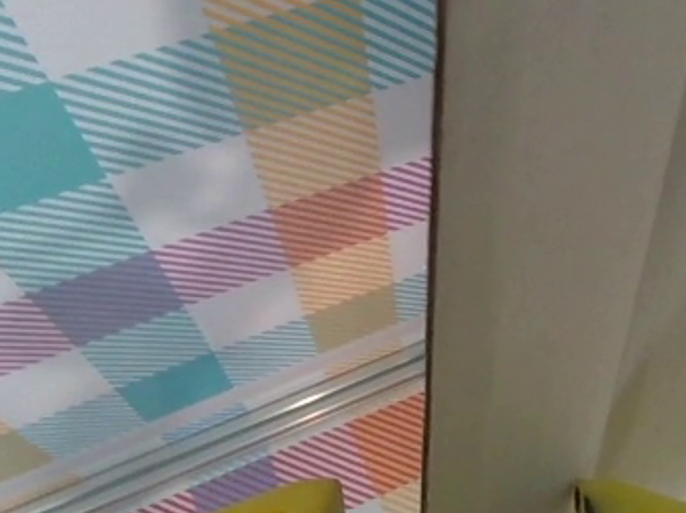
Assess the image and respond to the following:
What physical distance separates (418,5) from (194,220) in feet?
0.727

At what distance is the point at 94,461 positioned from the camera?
2.755ft

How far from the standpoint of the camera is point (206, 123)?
0.507 m

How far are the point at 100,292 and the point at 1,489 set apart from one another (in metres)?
0.313

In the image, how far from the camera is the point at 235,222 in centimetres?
60.1

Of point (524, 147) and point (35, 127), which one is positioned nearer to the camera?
point (524, 147)

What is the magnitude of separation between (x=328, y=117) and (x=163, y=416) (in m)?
0.405

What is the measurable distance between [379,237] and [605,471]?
0.591 m

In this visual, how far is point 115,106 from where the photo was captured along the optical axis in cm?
47.4

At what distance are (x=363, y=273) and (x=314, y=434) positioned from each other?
0.243 m

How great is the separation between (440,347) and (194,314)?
623 mm

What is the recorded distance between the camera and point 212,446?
0.868m

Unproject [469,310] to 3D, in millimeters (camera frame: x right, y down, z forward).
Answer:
(12, 5, 75)

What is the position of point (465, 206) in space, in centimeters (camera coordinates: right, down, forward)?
(1.1, -0.4, 7.1)

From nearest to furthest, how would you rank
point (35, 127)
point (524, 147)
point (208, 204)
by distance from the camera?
point (524, 147) < point (35, 127) < point (208, 204)

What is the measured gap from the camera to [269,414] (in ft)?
2.873

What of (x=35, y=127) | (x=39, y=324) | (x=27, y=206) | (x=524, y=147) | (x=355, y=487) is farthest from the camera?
(x=355, y=487)

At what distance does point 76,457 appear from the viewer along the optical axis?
816mm

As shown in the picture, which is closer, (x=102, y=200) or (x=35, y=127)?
(x=35, y=127)

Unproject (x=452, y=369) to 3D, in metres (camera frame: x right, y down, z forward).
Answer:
(0.011, 0.011, 0.077)

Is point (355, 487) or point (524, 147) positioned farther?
point (355, 487)

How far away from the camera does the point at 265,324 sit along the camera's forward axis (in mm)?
738

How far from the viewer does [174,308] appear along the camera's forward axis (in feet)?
2.184
